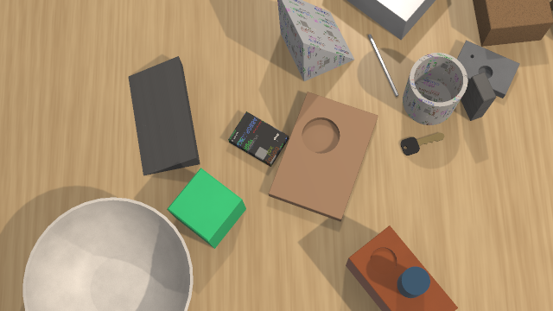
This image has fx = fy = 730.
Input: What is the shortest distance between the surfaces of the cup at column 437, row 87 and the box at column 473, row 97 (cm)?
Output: 0.5
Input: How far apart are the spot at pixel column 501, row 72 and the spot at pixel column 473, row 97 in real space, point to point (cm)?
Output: 6.7
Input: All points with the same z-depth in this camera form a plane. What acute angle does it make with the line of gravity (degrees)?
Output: 75
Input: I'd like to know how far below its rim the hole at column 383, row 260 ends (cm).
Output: 0.4
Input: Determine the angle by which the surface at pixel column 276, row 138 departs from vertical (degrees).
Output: 90
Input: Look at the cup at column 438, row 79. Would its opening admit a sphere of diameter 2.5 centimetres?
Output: yep
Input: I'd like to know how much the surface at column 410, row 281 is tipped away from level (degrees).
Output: 0
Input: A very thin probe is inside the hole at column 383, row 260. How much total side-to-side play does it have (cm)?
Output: 2.7
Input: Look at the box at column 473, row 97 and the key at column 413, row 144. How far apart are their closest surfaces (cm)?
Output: 3.5
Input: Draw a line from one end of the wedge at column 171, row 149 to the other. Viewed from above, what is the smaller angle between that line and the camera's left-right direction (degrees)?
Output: 79
